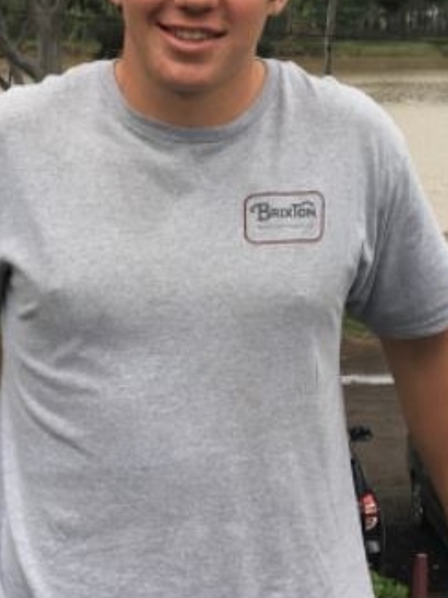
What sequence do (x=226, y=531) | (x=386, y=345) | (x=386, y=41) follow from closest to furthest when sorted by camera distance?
(x=226, y=531)
(x=386, y=345)
(x=386, y=41)

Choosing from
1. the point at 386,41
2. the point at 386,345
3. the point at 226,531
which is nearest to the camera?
the point at 226,531

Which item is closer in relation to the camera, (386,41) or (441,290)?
(441,290)

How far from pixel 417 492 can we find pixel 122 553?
9963 mm

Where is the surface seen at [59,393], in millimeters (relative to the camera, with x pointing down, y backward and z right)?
(92, -1410, -159)

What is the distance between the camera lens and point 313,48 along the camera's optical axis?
110 ft

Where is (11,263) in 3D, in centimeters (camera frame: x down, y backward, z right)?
(-4, -143, -21)

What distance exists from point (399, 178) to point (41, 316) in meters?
0.40

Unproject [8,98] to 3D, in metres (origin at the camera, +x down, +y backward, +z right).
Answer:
(-0.21, -1.48, -0.22)

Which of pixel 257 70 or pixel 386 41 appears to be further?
pixel 386 41

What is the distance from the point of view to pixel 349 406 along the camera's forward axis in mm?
14944

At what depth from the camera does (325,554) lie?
4.75ft

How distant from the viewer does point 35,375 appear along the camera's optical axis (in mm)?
1429

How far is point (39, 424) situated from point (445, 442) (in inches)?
18.7

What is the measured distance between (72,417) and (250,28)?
1.42ft

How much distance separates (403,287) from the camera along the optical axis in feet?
5.11

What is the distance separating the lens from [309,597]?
1434 mm

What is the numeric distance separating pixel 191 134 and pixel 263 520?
38cm

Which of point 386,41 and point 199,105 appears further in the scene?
point 386,41

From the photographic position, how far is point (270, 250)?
1.41m

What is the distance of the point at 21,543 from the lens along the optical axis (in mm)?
1431

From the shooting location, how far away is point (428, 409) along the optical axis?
163 centimetres

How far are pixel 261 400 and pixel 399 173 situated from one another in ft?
0.96
